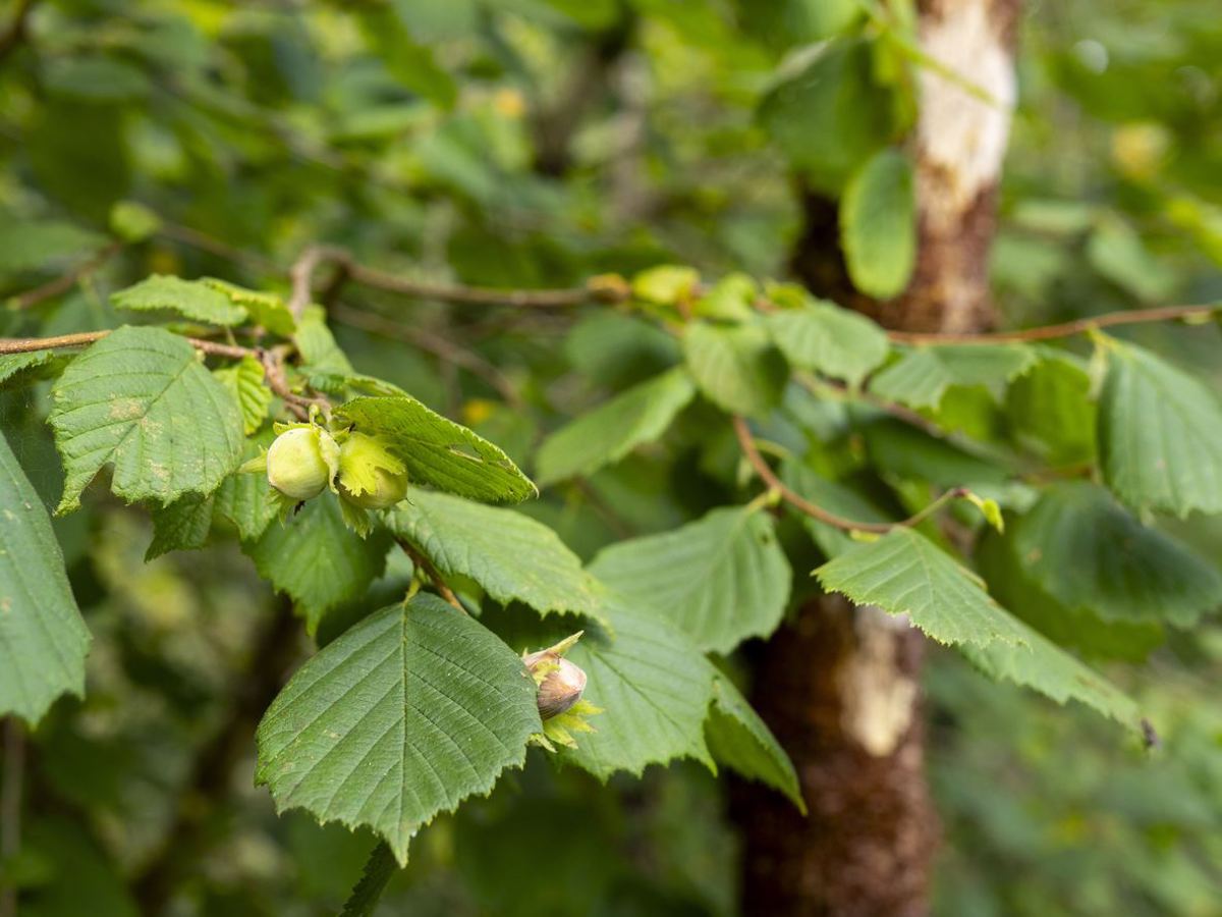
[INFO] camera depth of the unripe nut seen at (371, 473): 33.2 cm
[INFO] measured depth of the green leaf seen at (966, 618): 35.2 cm
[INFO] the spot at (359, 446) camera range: 33.3 cm
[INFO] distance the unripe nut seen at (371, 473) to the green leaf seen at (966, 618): 15.7 cm
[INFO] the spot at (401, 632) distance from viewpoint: 34.9 cm
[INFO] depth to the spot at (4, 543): 31.9 cm
